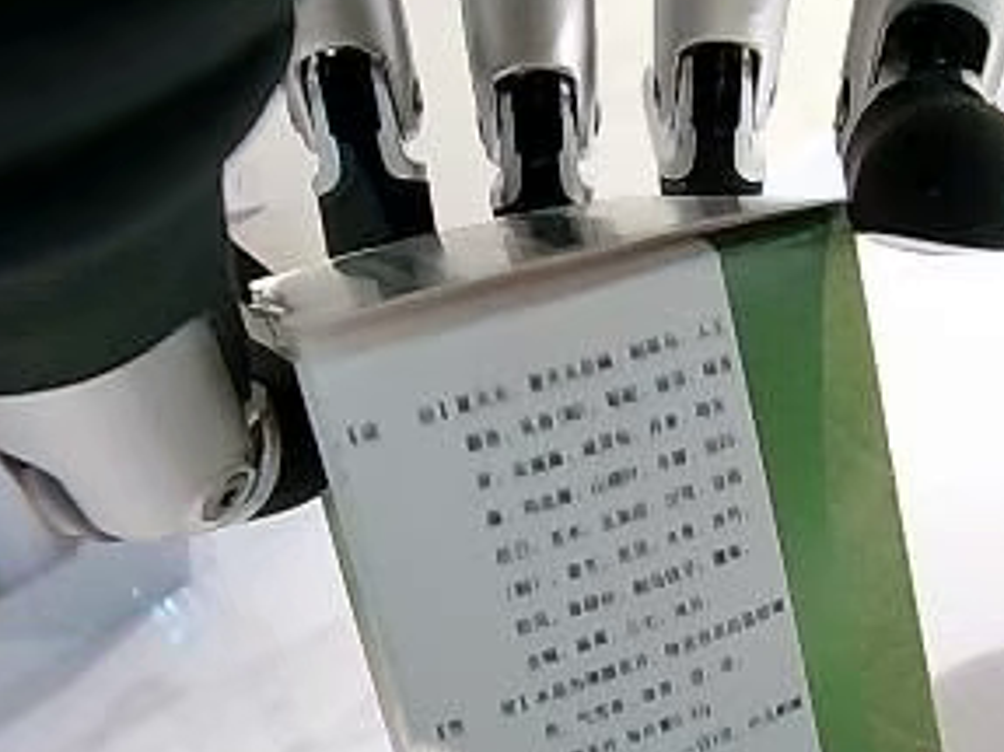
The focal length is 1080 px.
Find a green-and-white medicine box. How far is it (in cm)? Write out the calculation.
Location: (655, 669)
Endpoints: (388, 723), (907, 552)
Span in pixels = sqrt((907 - 388)^2 + (723 - 552)^2) = 546 px
Physical span ≈ 4.0 cm
Depth = focal length * physical span / span in pixels = 1080 * 4.0 / 546 = 7.9 cm
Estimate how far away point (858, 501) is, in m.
0.081
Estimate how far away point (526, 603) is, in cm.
7.4
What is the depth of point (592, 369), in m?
0.072
